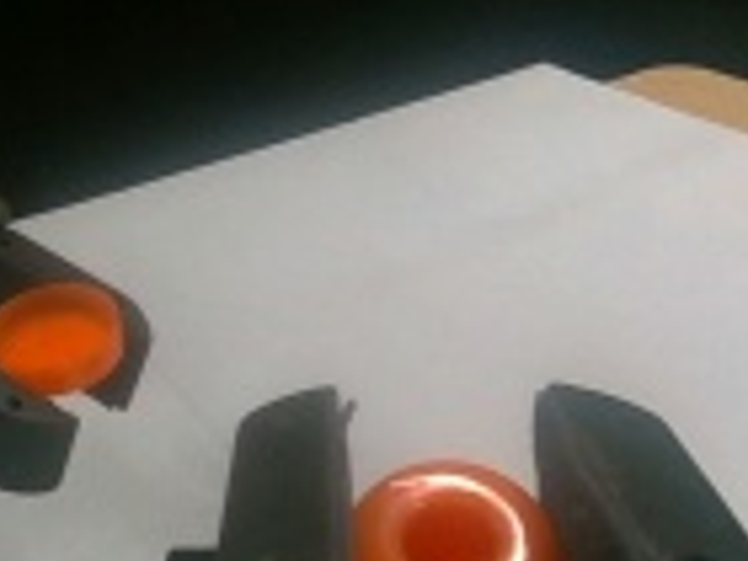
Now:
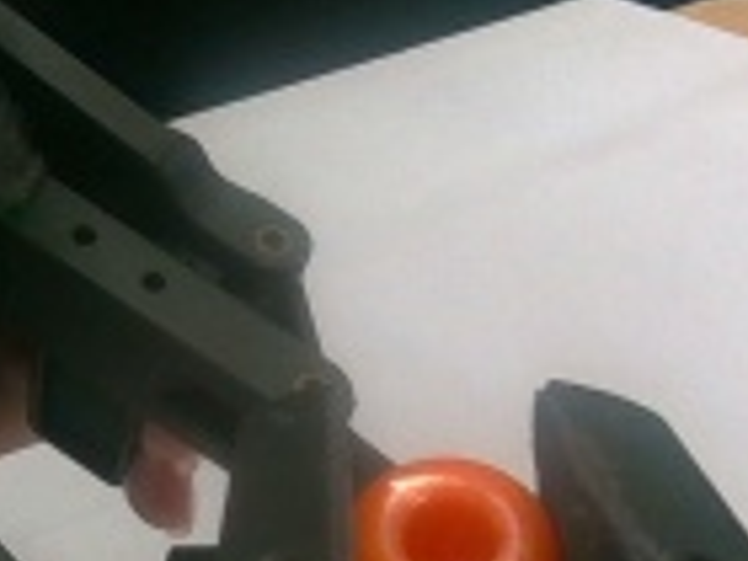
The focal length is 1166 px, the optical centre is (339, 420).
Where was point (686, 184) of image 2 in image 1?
[621, 255]
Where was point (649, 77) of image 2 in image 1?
[588, 150]
